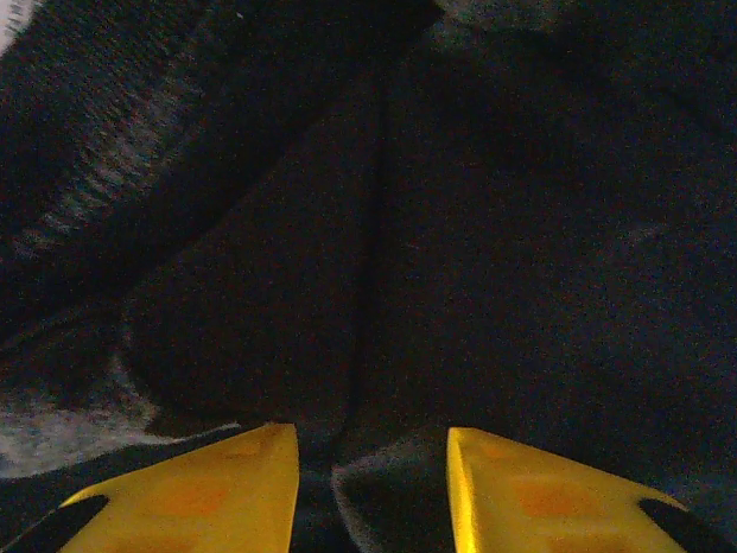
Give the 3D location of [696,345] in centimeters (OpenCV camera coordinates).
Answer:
(8.0, 1.7, 11.3)

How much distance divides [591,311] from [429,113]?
5.9cm

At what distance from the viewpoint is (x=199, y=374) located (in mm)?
94

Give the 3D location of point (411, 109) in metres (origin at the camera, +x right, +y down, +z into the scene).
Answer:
(0.009, -0.036, 0.100)

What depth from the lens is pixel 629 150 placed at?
10.5 centimetres

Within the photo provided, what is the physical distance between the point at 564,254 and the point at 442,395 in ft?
0.139

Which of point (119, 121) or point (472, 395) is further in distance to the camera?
point (472, 395)

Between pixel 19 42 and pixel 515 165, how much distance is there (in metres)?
0.097

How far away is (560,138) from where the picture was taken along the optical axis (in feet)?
0.333

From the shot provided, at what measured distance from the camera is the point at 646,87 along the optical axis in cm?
10.4

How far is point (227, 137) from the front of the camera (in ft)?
0.293

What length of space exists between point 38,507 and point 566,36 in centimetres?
15.5

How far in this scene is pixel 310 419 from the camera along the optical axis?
10.2 centimetres

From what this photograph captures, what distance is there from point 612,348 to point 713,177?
0.148ft

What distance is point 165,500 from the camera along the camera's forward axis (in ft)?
0.217

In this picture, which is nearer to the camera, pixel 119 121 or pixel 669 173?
pixel 119 121

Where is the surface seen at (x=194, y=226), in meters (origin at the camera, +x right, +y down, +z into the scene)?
(-0.036, -0.010, 0.095)

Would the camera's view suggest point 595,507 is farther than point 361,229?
No

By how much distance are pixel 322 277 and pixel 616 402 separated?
3.14 inches

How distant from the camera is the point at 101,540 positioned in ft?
0.179

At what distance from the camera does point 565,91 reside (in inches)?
3.98
